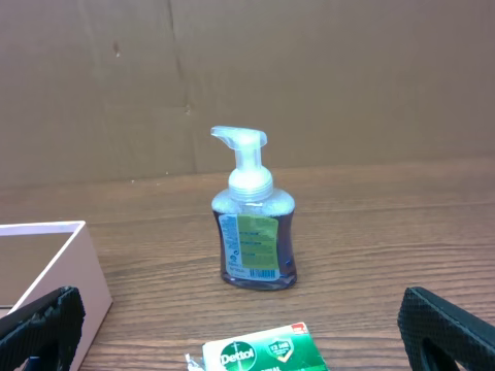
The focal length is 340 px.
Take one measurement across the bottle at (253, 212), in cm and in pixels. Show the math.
Actual size ~ 16.5 cm
Edge pixels: (251, 129), (255, 289)
Size in pixels = sqrt((255 - 251)**2 + (289 - 129)**2) = 160 px
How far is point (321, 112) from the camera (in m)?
0.577
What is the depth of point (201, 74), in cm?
55.8
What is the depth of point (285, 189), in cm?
55.5
